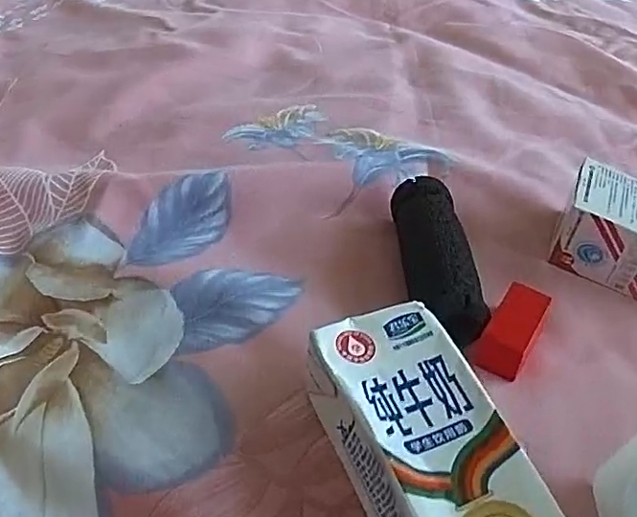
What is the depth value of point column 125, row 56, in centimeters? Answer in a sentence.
From the lens, point column 125, row 56 is about 46.4 cm away.
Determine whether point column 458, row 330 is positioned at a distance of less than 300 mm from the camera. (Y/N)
Y
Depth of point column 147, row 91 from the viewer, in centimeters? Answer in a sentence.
Relative to the camera, point column 147, row 91 sits at a depth of 41.4 cm.
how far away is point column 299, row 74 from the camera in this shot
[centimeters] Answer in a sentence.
The z-distance from the camera to point column 299, row 74 is 42.5 cm.
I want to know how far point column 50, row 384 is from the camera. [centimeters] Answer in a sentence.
Point column 50, row 384 appears at a camera distance of 23.9 cm.
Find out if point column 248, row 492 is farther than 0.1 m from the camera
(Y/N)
Y
